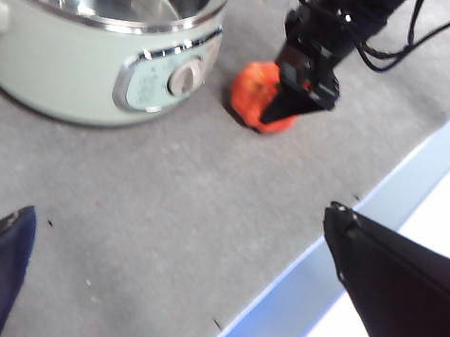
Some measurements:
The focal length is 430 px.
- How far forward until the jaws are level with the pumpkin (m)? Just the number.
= 0.332
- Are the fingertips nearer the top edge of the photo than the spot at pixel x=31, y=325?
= Yep.
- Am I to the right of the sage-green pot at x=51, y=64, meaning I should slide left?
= Yep.
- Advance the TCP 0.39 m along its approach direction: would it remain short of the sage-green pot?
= Nope.
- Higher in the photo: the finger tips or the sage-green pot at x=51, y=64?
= The sage-green pot at x=51, y=64.
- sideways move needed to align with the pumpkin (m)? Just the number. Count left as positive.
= -0.080
